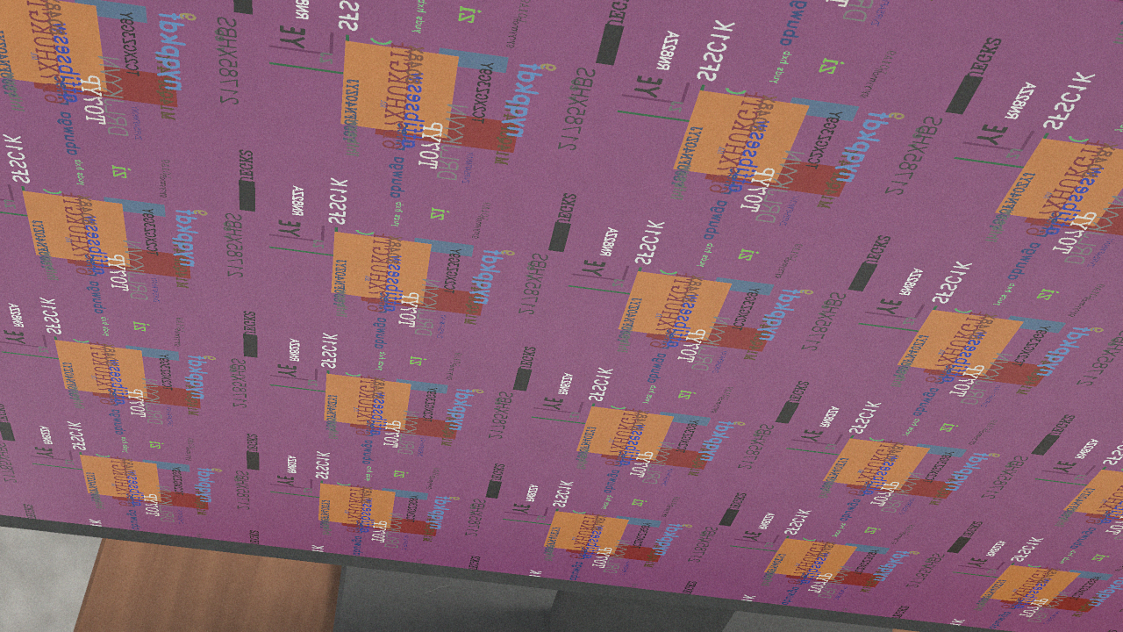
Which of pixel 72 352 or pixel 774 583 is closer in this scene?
pixel 72 352

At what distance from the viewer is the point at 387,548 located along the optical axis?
0.569 metres

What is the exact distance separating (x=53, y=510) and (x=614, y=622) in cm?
20.0

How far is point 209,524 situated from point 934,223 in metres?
0.270

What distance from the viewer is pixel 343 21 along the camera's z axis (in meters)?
0.344

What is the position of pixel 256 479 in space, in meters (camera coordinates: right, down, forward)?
(-0.090, 0.048, 0.530)

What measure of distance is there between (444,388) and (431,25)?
0.149 metres

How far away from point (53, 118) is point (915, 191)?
0.596 feet

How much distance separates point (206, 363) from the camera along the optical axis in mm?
469

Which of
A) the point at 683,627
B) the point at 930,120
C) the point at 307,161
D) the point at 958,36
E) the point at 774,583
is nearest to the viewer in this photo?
the point at 958,36

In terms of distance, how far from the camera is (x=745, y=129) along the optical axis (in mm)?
365

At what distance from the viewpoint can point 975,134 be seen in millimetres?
362

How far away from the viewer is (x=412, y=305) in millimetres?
436

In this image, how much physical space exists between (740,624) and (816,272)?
12.87 inches

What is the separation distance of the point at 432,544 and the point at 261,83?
234mm

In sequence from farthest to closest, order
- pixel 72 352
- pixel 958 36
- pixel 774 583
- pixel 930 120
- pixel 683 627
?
pixel 683 627 → pixel 774 583 → pixel 72 352 → pixel 930 120 → pixel 958 36

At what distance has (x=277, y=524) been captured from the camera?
1.833ft

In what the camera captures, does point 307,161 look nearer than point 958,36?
No

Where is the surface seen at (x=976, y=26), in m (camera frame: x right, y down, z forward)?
(0.077, -0.053, 0.333)

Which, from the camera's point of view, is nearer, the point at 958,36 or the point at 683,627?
the point at 958,36

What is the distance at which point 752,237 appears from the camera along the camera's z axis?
1.311ft

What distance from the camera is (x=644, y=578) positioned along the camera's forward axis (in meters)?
0.577

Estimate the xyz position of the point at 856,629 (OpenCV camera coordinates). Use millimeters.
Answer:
(117, 124, 716)
